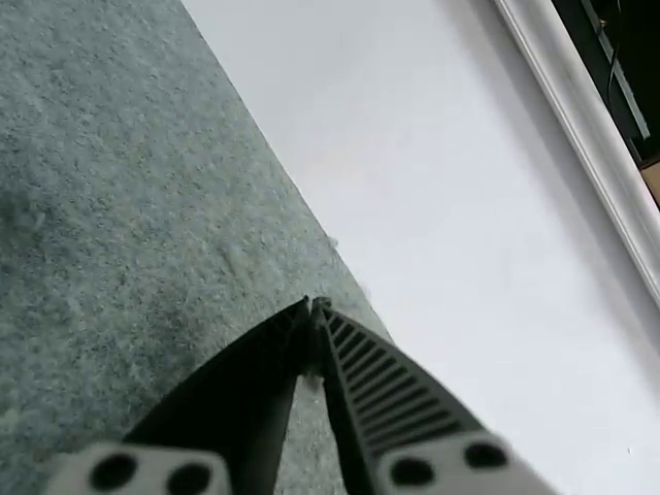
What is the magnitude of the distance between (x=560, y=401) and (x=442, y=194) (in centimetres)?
24.5

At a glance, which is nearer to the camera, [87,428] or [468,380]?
[87,428]

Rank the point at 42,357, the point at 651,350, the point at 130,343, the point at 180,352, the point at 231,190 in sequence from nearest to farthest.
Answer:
the point at 42,357 < the point at 130,343 < the point at 180,352 < the point at 231,190 < the point at 651,350

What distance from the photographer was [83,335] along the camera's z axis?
207 mm

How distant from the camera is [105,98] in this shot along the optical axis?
29.5 centimetres

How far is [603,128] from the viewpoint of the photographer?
381 mm

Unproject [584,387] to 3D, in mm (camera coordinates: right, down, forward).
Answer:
(254, 139, 464)

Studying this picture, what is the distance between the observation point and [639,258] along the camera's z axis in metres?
0.40

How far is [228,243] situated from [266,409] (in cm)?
24.7

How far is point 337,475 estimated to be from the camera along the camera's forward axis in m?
0.31

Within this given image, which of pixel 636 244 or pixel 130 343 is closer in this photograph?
pixel 130 343

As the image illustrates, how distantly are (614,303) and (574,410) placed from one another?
122 mm

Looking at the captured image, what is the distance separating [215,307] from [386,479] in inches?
8.90

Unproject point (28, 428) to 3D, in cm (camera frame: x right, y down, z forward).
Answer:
(-11.1, 6.7, 17.1)

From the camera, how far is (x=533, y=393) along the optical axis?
1.572ft

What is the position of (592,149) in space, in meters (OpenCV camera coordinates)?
(0.220, -0.083, 0.390)

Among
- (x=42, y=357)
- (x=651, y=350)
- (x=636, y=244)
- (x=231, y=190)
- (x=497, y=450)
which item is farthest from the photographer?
(x=651, y=350)

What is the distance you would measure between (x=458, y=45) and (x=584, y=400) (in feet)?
1.19

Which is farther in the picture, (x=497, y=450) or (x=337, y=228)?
(x=337, y=228)

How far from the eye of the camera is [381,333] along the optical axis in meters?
0.48

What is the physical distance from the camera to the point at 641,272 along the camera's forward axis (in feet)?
1.33

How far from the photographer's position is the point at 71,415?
18.7cm

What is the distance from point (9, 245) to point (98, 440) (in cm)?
9.0
